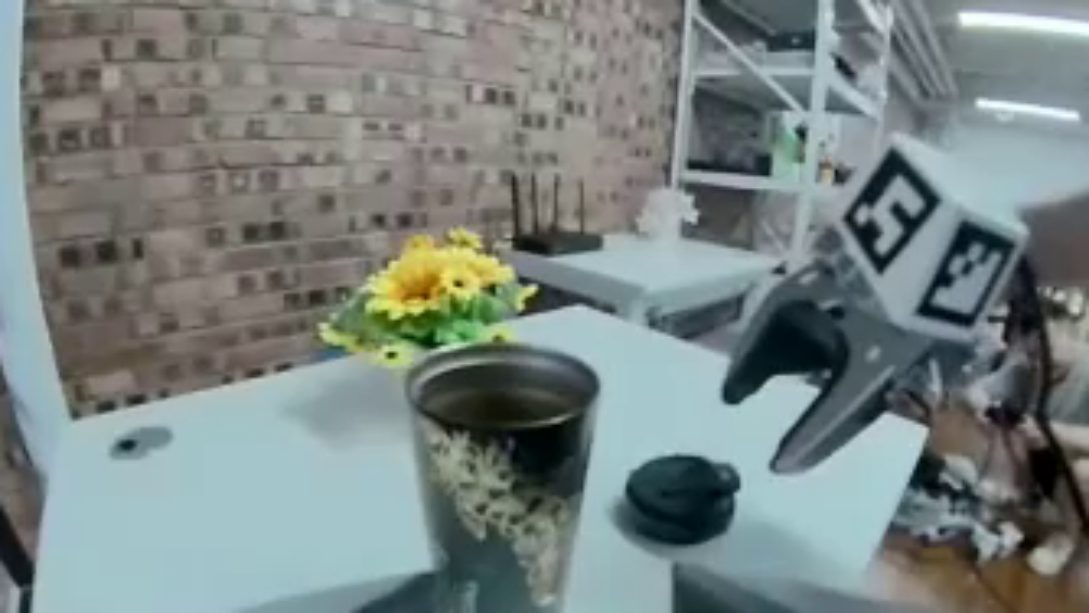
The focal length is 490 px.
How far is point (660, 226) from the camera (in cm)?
169.1
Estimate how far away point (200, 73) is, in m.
0.860
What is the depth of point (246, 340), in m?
1.098
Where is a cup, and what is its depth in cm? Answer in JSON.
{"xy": [503, 507], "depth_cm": 18.2}
